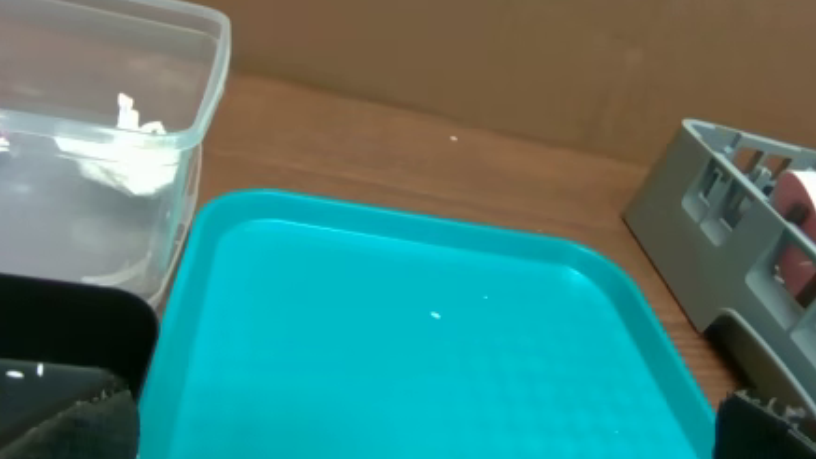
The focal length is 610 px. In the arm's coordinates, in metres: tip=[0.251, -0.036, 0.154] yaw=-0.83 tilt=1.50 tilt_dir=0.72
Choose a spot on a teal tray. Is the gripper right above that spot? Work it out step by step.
Teal tray: pixel (421, 375)
Where the gripper would land: below the image
Error right in the image: about 0.048 m
Error up in the image: about 0.166 m
Image right, in the arm's axes = (cos(yaw), sin(yaw)) = (cos(-0.83), sin(-0.83)) = (0.675, -0.738)
Image up, in the arm's axes = (-sin(yaw), cos(yaw)) = (0.738, 0.675)
Move = error right * image right + error up * image up = 0.048 * (0.675, -0.738) + 0.166 * (0.738, 0.675) = (0.155, 0.077) m
New position = tip + move = (0.251, -0.036) + (0.155, 0.077) = (0.406, 0.041) m
Length of the move = sqrt(0.155^2 + 0.077^2) = 0.173 m
Lined up (within 0.02 m)? 0.173 >= 0.02, so no
